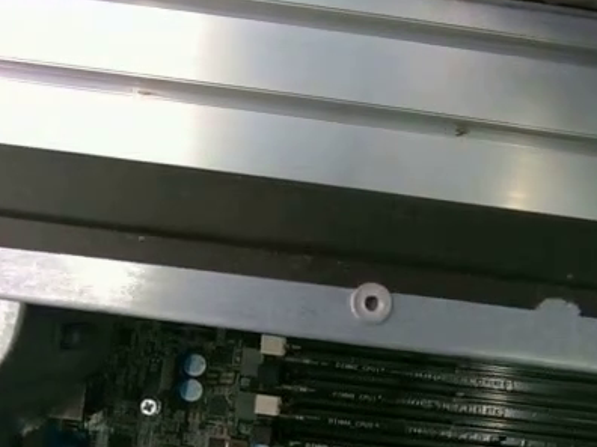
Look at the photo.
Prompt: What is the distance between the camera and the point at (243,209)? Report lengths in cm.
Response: around 7.2 centimetres

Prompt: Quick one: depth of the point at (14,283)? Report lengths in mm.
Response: around 70 millimetres

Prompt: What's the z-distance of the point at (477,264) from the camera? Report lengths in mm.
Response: around 73 millimetres

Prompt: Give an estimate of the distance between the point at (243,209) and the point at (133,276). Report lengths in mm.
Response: around 15 millimetres

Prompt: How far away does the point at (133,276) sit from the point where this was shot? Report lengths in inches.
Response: around 2.8 inches

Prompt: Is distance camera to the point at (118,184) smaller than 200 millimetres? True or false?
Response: true

